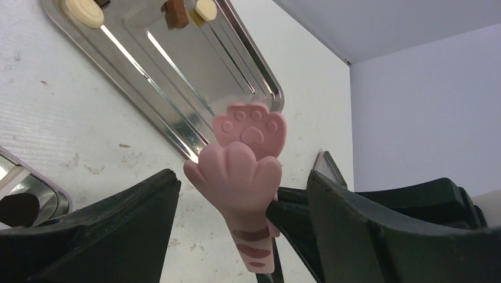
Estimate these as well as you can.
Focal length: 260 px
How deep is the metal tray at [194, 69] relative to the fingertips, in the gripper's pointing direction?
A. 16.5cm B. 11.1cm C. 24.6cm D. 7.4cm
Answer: C
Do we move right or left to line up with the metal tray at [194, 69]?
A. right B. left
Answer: B
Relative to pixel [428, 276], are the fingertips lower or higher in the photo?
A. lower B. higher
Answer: B
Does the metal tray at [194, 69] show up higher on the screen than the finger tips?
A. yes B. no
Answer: A
